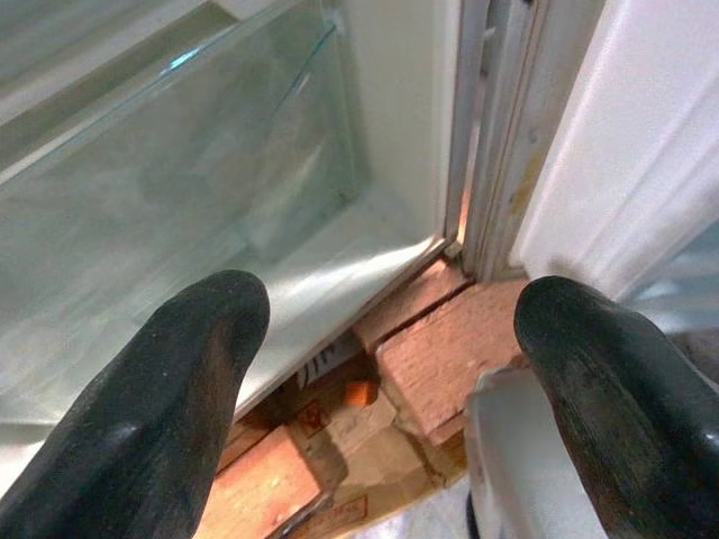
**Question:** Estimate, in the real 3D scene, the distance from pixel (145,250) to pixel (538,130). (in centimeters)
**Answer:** 27.6

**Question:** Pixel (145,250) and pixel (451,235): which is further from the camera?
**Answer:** pixel (451,235)

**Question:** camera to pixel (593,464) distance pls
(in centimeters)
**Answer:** 7.6

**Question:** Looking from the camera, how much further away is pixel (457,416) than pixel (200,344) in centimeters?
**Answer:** 35.2

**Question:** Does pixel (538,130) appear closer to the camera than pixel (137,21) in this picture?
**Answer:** No.

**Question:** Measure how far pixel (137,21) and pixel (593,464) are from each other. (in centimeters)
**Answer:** 24.0

